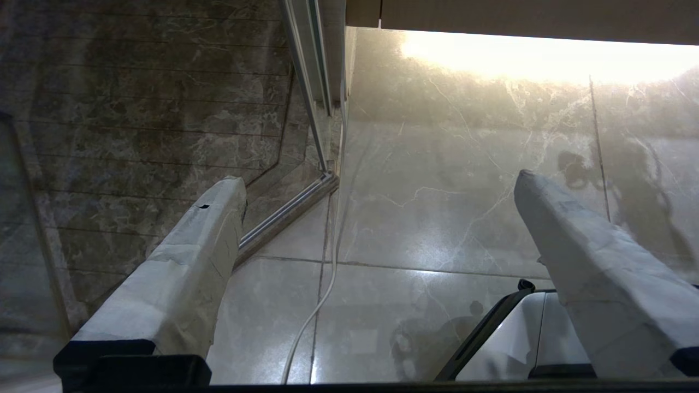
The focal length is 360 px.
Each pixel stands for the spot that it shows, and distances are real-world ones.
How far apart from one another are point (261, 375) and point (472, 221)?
0.493 metres

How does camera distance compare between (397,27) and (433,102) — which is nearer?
(397,27)

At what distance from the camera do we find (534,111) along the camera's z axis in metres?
0.782

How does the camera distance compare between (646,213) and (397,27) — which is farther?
(646,213)

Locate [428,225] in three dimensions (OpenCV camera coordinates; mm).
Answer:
(167, 44, 710)

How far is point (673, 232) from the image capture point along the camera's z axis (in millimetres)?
699

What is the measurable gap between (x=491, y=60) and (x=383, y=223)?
47.3cm

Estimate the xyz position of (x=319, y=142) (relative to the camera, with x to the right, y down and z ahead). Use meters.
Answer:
(-0.042, -0.099, 0.576)

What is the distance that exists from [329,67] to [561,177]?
1.512 feet

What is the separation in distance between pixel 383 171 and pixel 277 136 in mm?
239

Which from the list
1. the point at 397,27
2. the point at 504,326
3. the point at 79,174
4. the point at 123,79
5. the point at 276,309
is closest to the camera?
the point at 504,326

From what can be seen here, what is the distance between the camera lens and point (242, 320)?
0.662 m

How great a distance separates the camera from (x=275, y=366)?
2.093 ft

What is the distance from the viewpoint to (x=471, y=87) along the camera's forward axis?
0.804m

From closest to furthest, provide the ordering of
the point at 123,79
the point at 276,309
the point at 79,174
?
the point at 276,309 < the point at 79,174 < the point at 123,79

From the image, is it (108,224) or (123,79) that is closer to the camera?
(108,224)

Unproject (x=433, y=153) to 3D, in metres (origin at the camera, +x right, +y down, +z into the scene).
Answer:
(0.187, -0.106, 0.756)

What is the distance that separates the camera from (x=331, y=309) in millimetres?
665

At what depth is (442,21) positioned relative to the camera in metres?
0.575

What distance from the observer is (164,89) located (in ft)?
2.609

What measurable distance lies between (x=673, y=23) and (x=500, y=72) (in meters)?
0.304

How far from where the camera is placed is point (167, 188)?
2.355ft

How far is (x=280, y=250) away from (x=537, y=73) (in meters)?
0.702
